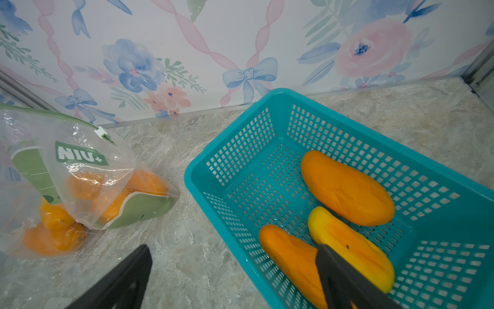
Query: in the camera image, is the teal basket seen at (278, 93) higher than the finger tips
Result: yes
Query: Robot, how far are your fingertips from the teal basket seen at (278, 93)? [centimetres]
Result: 32.4 centimeters
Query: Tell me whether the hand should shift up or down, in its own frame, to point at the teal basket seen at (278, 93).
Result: up
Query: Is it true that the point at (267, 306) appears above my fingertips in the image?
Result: no
